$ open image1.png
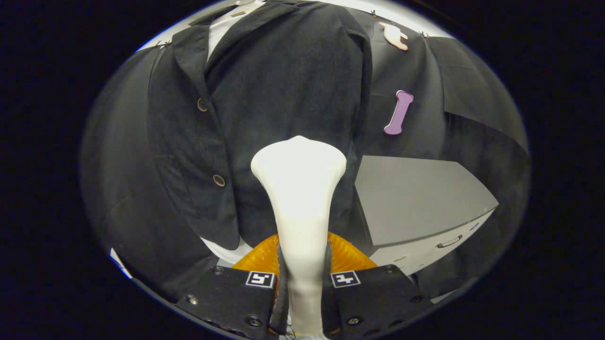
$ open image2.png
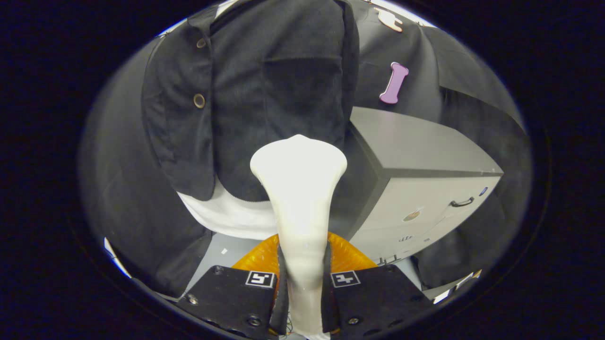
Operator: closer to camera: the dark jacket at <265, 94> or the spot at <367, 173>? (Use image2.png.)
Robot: The dark jacket at <265, 94>.
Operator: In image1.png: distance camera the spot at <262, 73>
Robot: Approx. 13.8 centimeters.
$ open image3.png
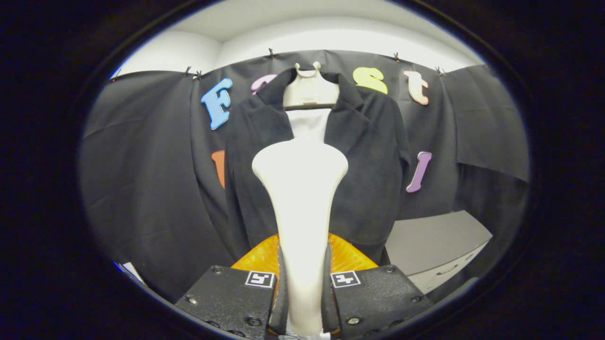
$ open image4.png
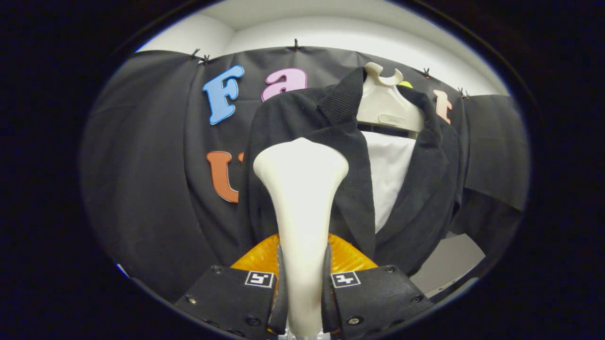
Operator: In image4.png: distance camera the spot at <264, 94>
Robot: Approx. 63.0 centimeters.
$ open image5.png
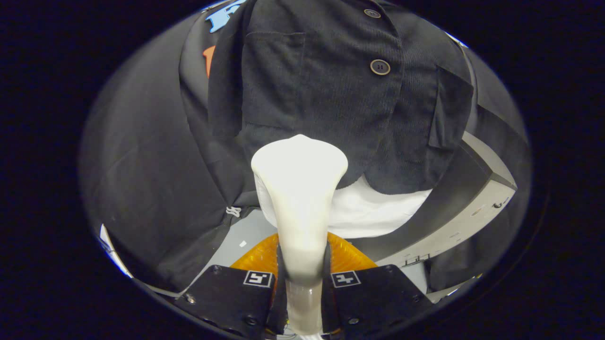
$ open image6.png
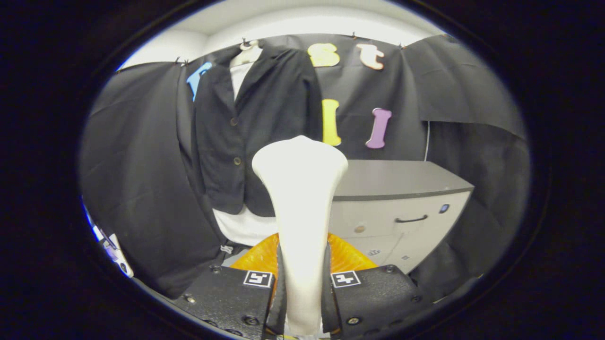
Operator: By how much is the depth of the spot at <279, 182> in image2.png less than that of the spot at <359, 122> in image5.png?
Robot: 3.4 centimeters.
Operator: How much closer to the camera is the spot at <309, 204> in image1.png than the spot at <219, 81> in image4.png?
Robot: 46.7 centimeters.
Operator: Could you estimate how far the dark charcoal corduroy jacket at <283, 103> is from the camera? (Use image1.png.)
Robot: Approx. 15.9 centimeters.
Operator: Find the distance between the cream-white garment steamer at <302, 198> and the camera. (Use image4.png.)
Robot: Approx. 11.9 centimeters.
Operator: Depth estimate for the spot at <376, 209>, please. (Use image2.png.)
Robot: Approx. 19.5 centimeters.
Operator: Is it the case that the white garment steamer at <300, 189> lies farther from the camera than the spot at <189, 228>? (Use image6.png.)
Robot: No.
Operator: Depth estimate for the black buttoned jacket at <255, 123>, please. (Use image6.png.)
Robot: Approx. 38.2 centimeters.
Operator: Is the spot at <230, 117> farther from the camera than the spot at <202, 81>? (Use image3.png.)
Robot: No.
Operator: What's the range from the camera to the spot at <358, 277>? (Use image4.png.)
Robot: Approx. 6.0 centimeters.
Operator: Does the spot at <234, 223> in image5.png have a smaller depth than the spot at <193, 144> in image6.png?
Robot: No.
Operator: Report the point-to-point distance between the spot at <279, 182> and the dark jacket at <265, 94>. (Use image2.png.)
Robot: Approx. 12.4 centimeters.
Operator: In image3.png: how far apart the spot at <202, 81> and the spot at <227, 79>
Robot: Approx. 30.4 centimeters.
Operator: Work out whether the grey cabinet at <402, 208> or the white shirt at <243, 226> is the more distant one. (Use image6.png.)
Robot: The white shirt.
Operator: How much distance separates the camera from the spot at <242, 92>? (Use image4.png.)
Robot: Approx. 62.1 centimeters.
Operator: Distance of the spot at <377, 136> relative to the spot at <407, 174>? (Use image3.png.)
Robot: Approx. 12.6 centimeters.
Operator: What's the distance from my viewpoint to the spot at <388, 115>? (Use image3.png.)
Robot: Approx. 27.8 centimeters.
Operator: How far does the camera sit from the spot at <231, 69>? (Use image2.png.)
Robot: Approx. 12.5 centimeters.
